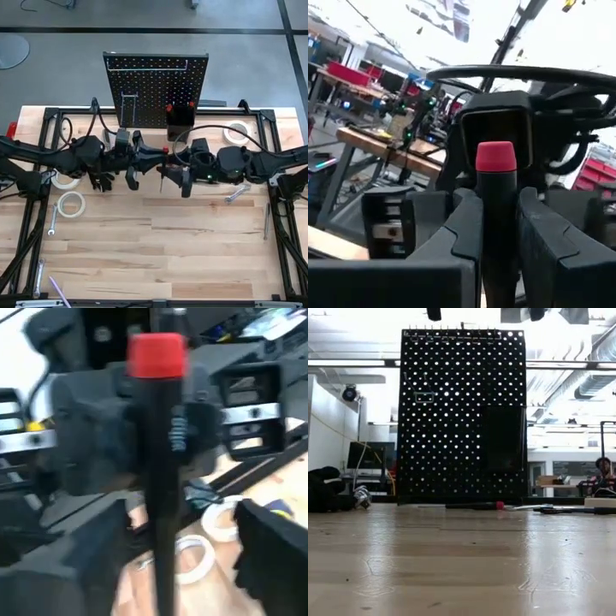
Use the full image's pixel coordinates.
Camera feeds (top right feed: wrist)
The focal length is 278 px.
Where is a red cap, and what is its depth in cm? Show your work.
Position in the image: (496, 157)
Endpoints: (476, 156), (514, 156)
Size in the image = 514 - 476 = 38 px
Actual size ≈ 1.3 cm
Depth = focal length × actual size / size in the image = 278 × 1.3 / 38 = 9.5 cm
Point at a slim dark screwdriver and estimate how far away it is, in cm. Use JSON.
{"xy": [496, 185], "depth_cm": 9.5}
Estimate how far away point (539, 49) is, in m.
4.26
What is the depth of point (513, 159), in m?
0.10
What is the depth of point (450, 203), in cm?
16.6
